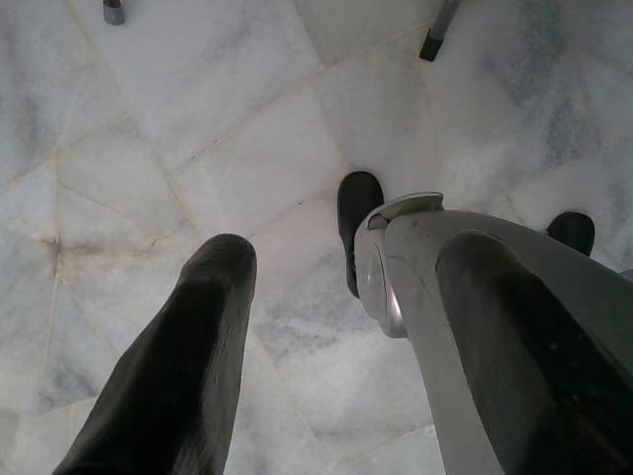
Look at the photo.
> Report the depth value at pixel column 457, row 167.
23.1 in
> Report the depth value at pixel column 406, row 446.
26.0 in
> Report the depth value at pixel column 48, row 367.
25.6 in
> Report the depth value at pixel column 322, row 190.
23.4 in
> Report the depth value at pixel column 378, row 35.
21.8 in
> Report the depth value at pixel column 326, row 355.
25.1 in
